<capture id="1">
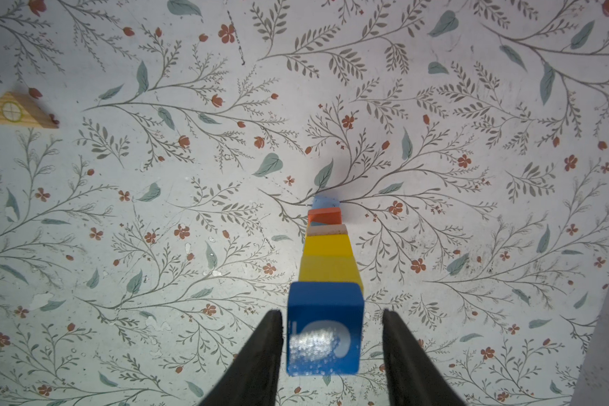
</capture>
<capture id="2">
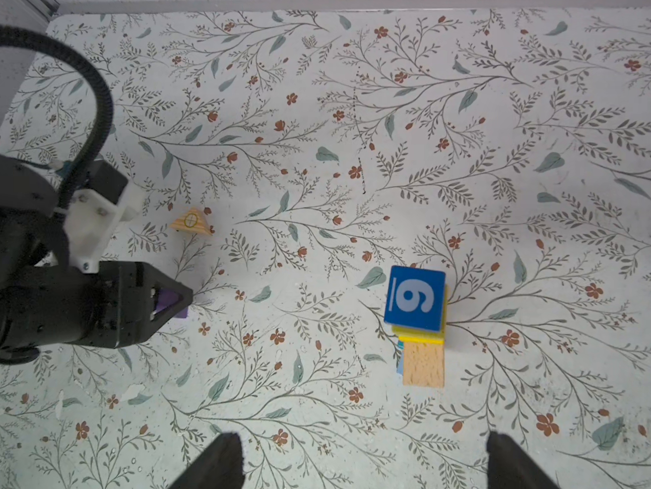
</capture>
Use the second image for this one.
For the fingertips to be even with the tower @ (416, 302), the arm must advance 88 mm.
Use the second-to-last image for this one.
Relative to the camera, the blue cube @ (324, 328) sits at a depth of 89 mm.
